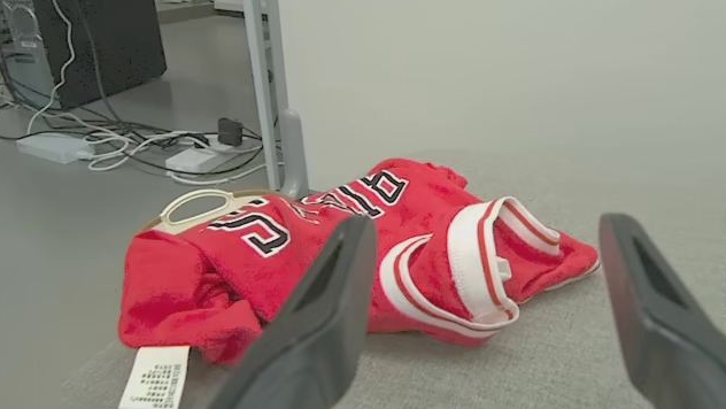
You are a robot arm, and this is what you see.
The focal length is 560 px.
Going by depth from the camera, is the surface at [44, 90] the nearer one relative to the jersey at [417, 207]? no
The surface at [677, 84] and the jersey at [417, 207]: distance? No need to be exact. 58 cm
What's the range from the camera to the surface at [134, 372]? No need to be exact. 29 cm
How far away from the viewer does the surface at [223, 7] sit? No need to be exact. 380 cm
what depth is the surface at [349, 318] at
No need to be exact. 9 cm
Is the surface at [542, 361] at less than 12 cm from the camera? no
